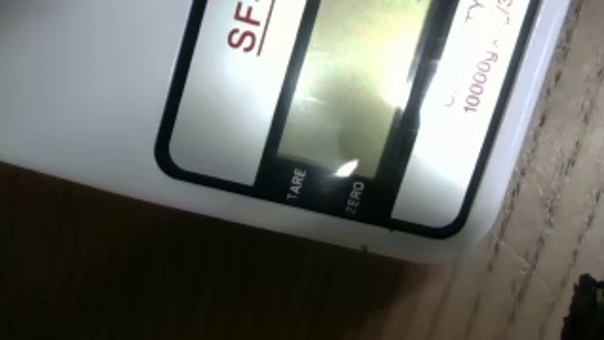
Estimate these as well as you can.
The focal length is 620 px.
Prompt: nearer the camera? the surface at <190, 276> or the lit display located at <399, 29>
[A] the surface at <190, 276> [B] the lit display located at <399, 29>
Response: [B]

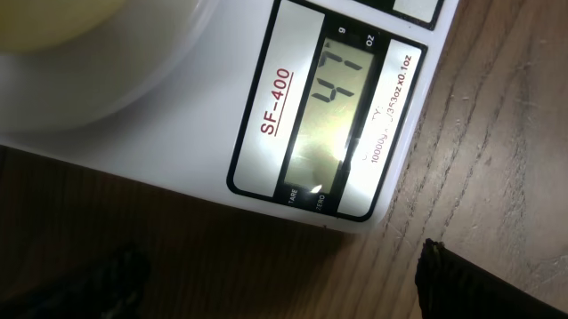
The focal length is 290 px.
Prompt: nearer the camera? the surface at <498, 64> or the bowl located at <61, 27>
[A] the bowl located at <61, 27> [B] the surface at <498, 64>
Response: [A]

